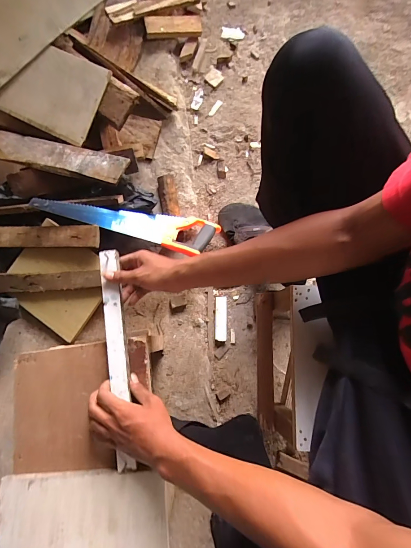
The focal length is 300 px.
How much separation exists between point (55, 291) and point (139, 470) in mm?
432

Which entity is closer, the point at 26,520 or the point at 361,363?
the point at 361,363

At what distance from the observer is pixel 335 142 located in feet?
1.490

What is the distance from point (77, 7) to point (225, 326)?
87.6cm

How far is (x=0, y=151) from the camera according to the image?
0.739 metres

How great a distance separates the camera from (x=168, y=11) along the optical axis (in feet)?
2.934

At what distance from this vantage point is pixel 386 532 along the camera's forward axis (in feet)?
0.818

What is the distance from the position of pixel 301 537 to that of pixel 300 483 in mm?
53

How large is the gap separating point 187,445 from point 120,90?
0.786m

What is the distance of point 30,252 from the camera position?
713 millimetres

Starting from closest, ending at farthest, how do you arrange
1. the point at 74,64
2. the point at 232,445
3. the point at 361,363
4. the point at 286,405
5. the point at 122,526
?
the point at 361,363 → the point at 122,526 → the point at 232,445 → the point at 286,405 → the point at 74,64

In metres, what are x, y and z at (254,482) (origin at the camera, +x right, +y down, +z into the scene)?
(0.054, 0.231, 0.333)

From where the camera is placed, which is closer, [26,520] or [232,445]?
[26,520]

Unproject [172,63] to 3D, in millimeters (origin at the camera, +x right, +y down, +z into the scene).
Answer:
(-96, -622, 891)

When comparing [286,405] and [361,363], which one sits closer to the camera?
[361,363]

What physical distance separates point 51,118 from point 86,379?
0.659 metres

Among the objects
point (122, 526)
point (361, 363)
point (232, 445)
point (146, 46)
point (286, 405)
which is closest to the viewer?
point (361, 363)

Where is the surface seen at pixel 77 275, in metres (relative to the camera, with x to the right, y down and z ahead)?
(-0.292, 0.003, 0.691)

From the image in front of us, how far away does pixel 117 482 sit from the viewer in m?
0.455

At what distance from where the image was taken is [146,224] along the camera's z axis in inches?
29.44

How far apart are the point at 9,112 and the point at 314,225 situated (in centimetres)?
84.7

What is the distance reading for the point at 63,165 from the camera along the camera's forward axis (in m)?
0.716

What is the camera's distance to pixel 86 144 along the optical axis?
0.784 metres
